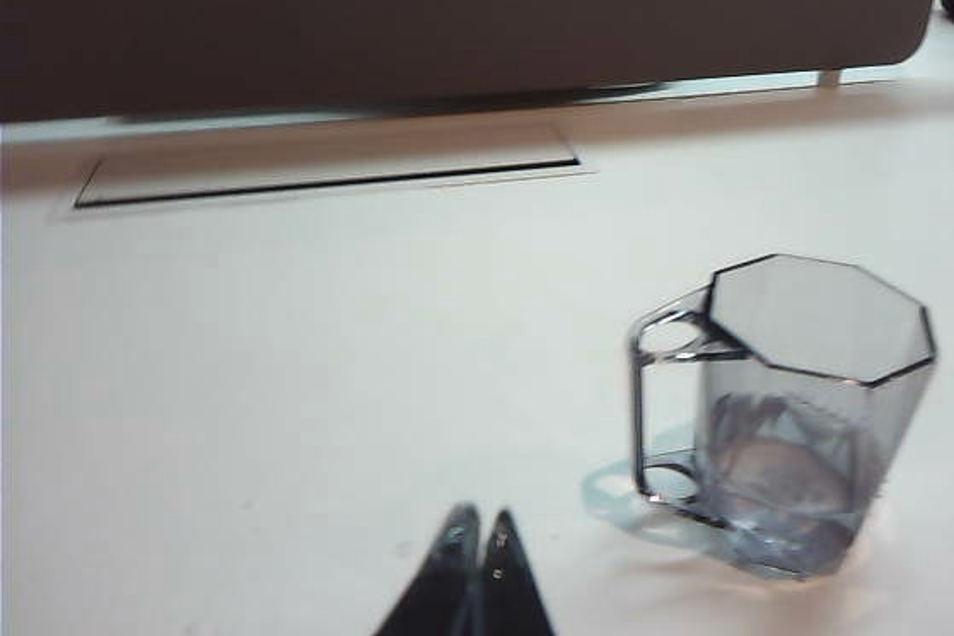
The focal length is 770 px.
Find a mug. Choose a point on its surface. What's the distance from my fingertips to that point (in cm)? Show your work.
Where the fingertips would meet: at (484, 539), depth: about 9.5 cm
Mug: at (813, 353), depth: about 32.4 cm
Forward = object depth - fingertip depth = 32.4 - 9.5 = 22.9 cm
Right of the fingertips: about 11.5 cm
Down from the fingertips: about 1.4 cm
Distance = sqrt(forward^2 + right^2 + down^2) = sqrt(22.9^2 + 11.5^2 + 1.4^2) = 25.7 cm
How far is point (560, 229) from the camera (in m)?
0.542
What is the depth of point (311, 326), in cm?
43.6
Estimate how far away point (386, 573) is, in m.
0.298
